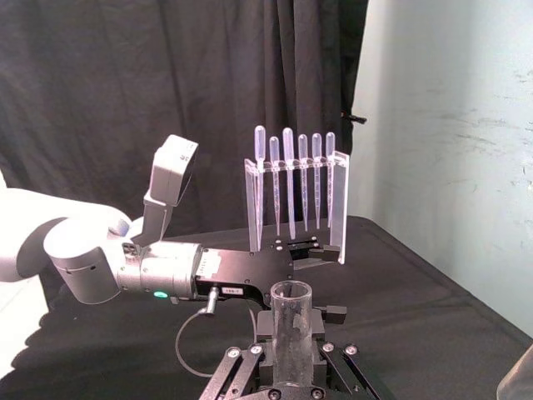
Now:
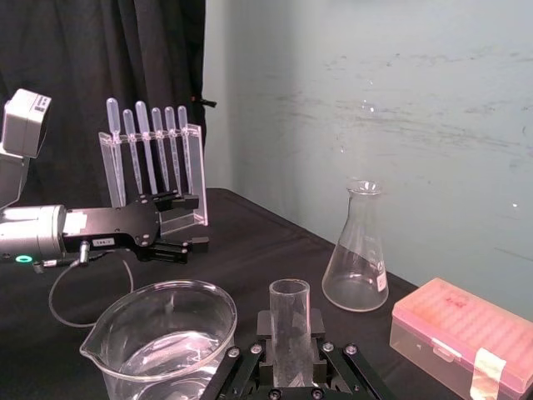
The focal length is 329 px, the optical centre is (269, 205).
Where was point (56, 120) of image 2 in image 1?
[214, 134]
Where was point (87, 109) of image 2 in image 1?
[242, 125]
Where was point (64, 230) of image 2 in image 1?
[198, 272]
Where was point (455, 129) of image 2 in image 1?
out of view
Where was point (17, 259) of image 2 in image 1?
[155, 294]
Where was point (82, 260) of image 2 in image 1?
[209, 310]
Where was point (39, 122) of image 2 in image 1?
[181, 173]
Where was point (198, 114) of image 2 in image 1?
[346, 131]
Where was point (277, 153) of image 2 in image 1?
[433, 179]
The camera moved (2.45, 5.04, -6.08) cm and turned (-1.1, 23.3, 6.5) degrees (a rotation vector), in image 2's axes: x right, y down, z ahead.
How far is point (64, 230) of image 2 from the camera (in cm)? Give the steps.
Match in image 1: (198, 272)
Lens distortion: small
Corrected for the turn = (198, 272) rotated by (1.1, -23.3, -6.5) degrees = (46, 295)
Disparity in y = 295 - 230 = 65 px
Pixels from centre = 295 - 205 = 90 px
Depth = (focal length * move down - pixels from centre * move ahead) / disparity = (329 * 5.04 - 90 * (-6.08)) / 65 = (1658.16 - (-547.2)) / 65 = 2205.36 / 65 = 33.9 cm
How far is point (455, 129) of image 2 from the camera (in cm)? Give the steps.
Match in image 1: out of view, so can't triangulate
Depth by eye ≈ 62.3 cm
